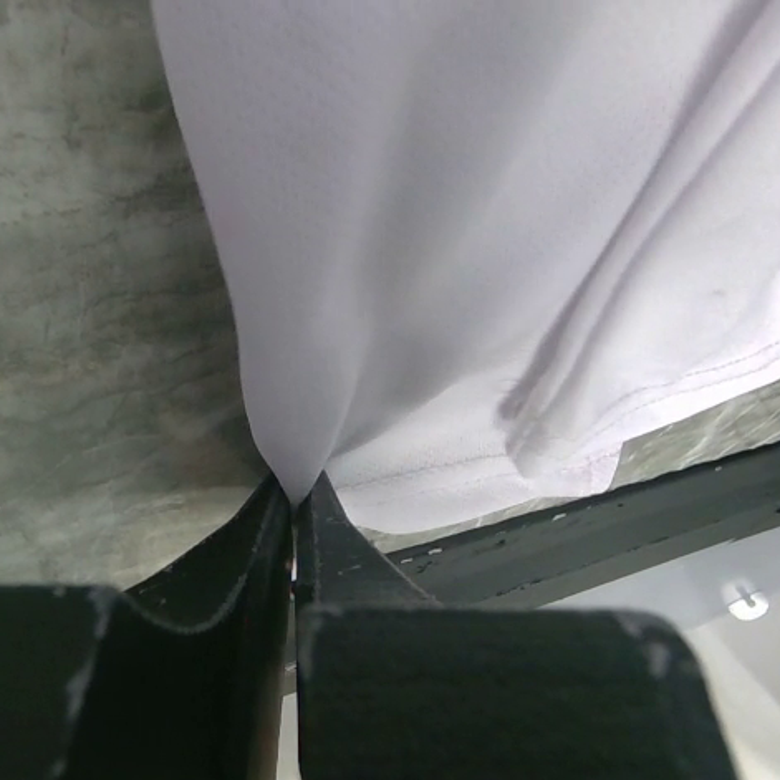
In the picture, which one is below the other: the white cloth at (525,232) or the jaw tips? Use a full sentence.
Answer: In the picture, the jaw tips are below the white cloth at (525,232).
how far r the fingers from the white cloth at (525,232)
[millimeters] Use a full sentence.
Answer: From the end effector fingertips to the white cloth it is 74 mm.
